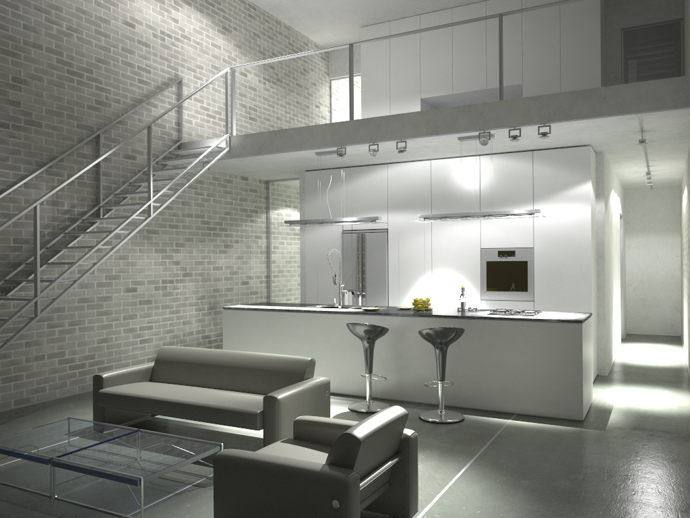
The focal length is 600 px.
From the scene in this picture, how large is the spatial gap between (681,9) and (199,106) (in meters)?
7.79

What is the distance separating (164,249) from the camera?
8396 millimetres

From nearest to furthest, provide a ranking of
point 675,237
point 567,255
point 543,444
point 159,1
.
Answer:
point 543,444, point 567,255, point 159,1, point 675,237

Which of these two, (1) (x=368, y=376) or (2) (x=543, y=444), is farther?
(1) (x=368, y=376)

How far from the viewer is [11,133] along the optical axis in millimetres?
6437

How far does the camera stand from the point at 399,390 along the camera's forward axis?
6.63m

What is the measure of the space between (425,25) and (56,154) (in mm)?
6816

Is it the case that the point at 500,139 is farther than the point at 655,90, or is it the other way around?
the point at 500,139

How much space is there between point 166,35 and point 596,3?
6.60m

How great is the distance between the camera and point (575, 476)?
4322 millimetres

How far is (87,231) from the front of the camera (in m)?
6.76

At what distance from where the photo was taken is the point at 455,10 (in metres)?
10.5

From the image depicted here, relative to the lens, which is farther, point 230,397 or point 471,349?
point 471,349

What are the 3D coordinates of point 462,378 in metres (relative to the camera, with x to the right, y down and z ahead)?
(1.24, 1.25, 6.30)

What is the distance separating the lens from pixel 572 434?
5.37 metres

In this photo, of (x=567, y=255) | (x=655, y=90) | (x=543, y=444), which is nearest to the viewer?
(x=543, y=444)

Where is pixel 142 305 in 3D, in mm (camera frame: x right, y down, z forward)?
(-2726, 630, 8043)

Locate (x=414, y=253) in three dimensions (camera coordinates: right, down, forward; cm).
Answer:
(100, -8, 857)

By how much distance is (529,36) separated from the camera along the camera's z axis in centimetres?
988

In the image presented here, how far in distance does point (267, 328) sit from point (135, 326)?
1870 millimetres

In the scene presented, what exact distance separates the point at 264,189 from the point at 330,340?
4288mm

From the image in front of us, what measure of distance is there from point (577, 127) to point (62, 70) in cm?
590

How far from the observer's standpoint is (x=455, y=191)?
829 cm
